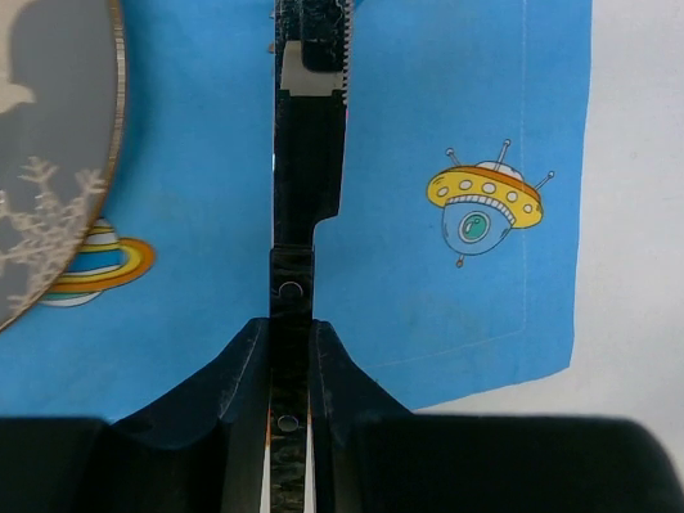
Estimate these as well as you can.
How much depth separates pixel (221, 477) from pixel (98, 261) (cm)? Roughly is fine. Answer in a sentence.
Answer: With pixel (221, 477) set to zero depth, pixel (98, 261) sits at 11 centimeters.
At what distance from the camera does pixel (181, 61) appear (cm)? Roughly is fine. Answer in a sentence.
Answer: From where the picture was taken, pixel (181, 61) is about 17 centimeters away.
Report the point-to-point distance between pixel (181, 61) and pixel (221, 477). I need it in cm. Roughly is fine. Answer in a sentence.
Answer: Between pixel (181, 61) and pixel (221, 477), the distance is 14 centimeters.
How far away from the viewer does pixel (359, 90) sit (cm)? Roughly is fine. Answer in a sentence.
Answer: The depth of pixel (359, 90) is 19 centimeters.
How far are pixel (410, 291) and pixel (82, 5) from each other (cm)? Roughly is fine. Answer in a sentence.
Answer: Pixel (82, 5) lies at a distance from pixel (410, 291) of about 16 centimeters.
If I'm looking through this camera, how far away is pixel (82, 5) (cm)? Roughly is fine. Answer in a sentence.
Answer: The depth of pixel (82, 5) is 14 centimeters.
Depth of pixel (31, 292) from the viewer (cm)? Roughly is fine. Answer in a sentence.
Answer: Pixel (31, 292) lies at roughly 16 centimeters from the camera.
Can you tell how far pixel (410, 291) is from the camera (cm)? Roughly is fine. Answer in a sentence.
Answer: Pixel (410, 291) sits 22 centimeters from the camera.
